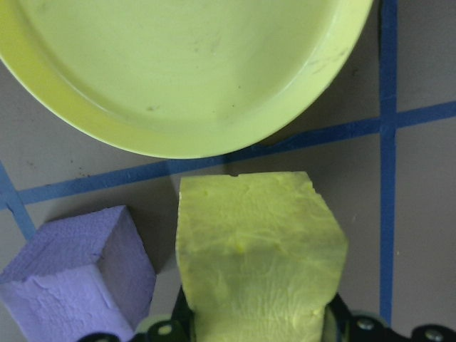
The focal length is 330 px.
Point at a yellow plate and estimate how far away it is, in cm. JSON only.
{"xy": [172, 78], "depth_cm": 19.2}
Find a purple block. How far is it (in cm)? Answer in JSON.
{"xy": [81, 279], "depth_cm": 16.7}
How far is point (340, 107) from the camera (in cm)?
20.9
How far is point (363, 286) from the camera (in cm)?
27.5
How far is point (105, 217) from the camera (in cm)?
21.5
